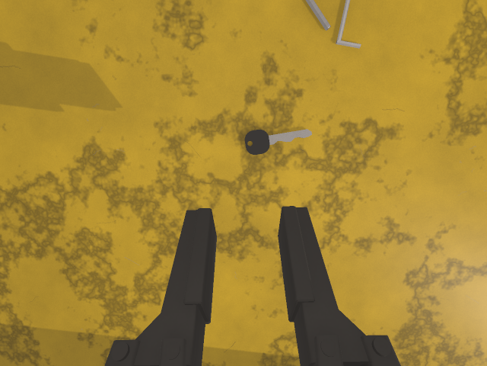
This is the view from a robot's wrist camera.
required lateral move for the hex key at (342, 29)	right
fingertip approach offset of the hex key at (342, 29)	134 millimeters
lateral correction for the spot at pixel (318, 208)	right by 61 millimeters
